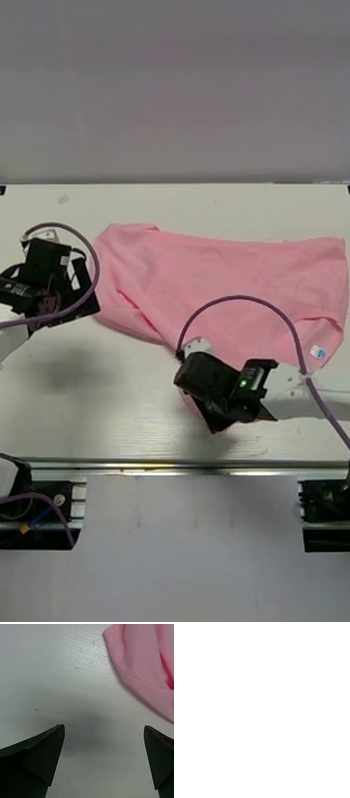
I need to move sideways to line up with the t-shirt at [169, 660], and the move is eleven centimetres to the right.
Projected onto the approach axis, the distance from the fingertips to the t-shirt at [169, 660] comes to fourteen centimetres.
